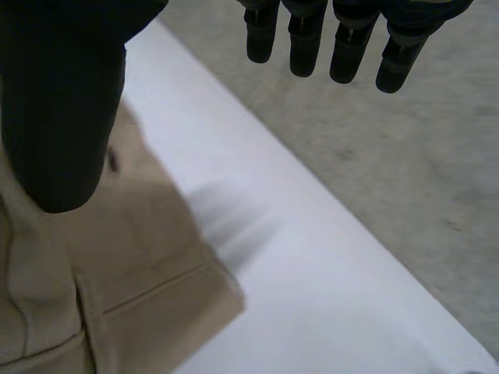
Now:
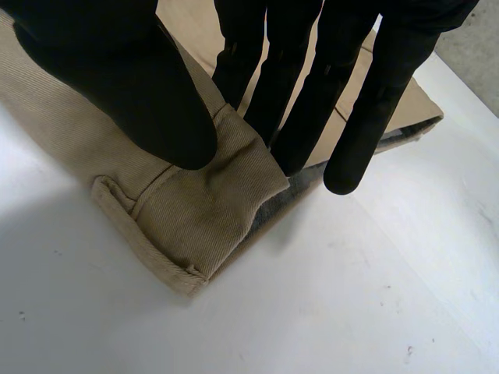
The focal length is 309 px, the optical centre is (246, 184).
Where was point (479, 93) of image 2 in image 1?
[366, 223]
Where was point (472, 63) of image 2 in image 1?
[355, 195]
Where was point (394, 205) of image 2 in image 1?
out of view
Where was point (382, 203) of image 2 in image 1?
out of view
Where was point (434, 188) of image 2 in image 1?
out of view
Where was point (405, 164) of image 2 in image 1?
out of view
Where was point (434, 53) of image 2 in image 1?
[320, 183]
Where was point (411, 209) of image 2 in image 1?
out of view
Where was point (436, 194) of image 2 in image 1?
out of view
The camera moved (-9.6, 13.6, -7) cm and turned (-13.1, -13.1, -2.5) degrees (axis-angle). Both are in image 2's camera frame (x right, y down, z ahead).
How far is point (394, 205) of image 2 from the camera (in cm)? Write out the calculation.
In image 1: out of view, so can't triangulate
Depth ≈ 23.6 cm
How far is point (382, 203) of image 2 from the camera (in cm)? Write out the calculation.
In image 1: out of view, so can't triangulate
Depth ≈ 22.9 cm
